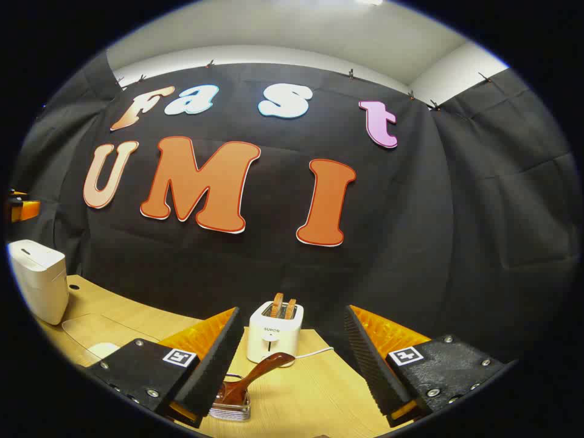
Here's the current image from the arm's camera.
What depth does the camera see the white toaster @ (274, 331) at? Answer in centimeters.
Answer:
37.3 cm
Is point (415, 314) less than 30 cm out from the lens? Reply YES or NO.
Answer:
NO
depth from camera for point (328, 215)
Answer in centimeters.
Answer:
64.4 cm
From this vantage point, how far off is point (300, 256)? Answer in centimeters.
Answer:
62.7 cm
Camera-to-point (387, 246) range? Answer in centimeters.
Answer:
65.4 cm
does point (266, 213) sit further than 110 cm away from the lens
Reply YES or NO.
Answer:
NO
